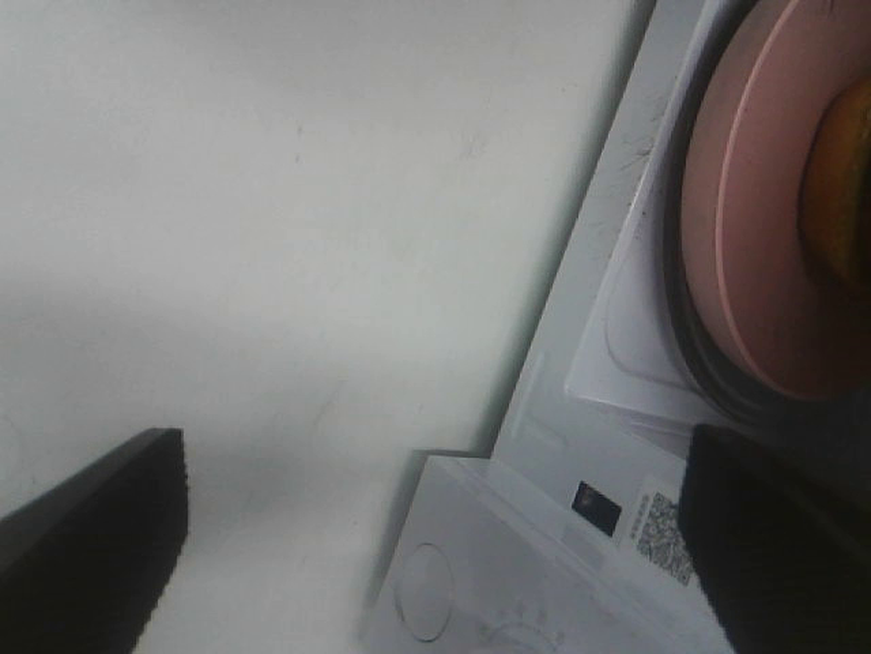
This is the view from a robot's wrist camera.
tell me up or down in the wrist image to point at the QR sticker at <663, 529>
Return JSON.

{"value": "down"}

Determine if the end effector, advanced 11 in along its pointing direction, would still be short of the burger at <841, 162>. Return JSON.

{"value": false}

You're looking through the wrist camera. How would you move to aim straight at the burger at <841, 162> in inches? Return JSON. Count right and down as positive.

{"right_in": 7.3, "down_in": -0.8}

Please say if the QR sticker at <663, 529> is on the left or right of the tool. Return JSON.

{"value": "right"}

what's the side-to-side gap from the fingers to the plate at <764, 232>
(in inches) Return JSON. Count right as positive.

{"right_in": 6.1}

Project the fingertip-to-QR sticker at <663, 529> vector onto the approach axis: how long is it in inches? Return JSON.

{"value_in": 2.4}

